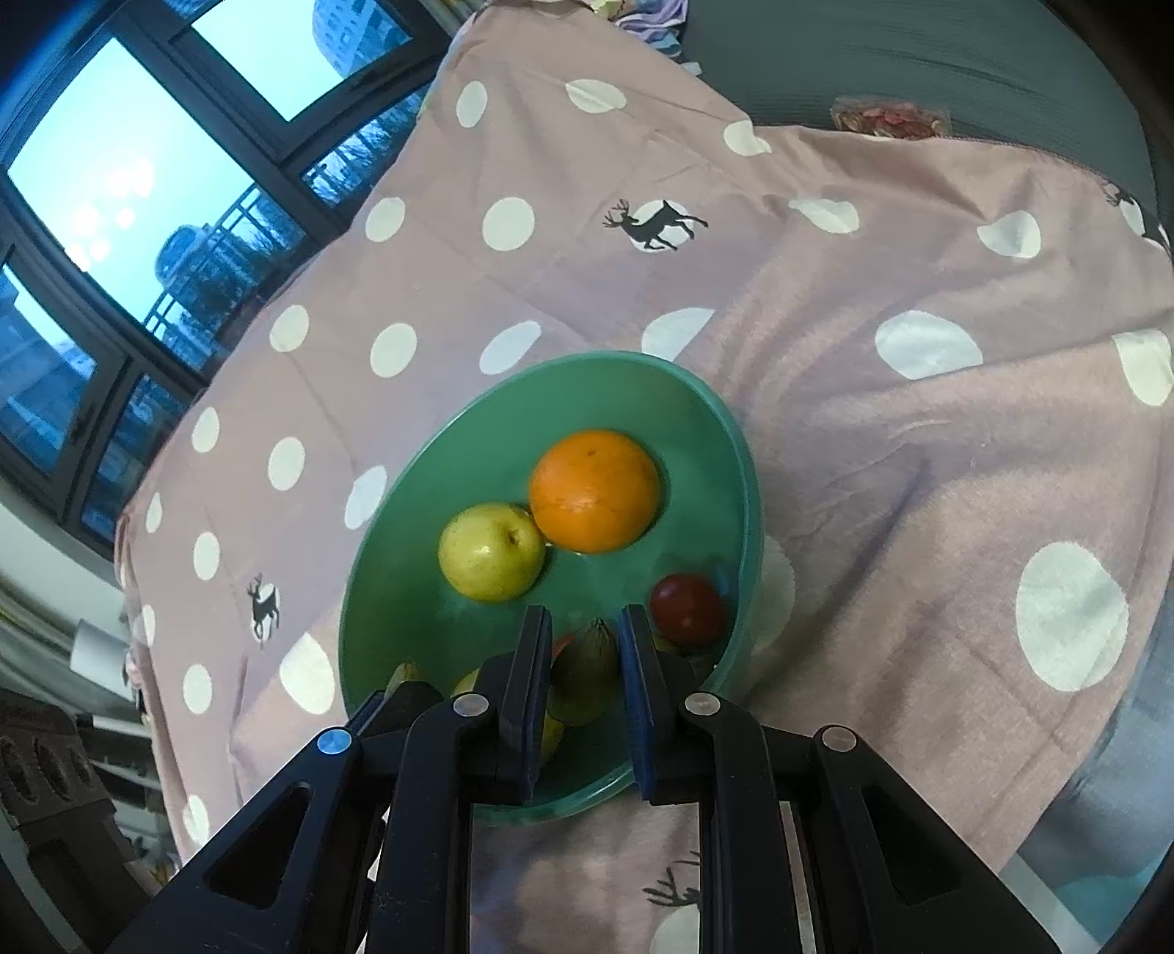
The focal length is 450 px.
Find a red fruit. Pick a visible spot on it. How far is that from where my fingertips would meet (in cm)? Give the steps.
Where the fingertips would meet: pixel (587, 626), depth ≈ 12.9 cm
Red fruit: pixel (686, 609), depth ≈ 17.1 cm
Forward = object depth - fingertip depth = 17.1 - 12.9 = 4.2 cm
Right of the fingertips ≈ 3.9 cm
Down from the fingertips ≈ 0.6 cm
Straight-line distance = √(forward² + right² + down²) = √(4.2² + 3.9² + 0.6²) = 5.8 cm
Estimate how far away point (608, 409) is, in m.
0.214
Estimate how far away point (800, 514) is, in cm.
19.0
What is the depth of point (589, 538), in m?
0.206
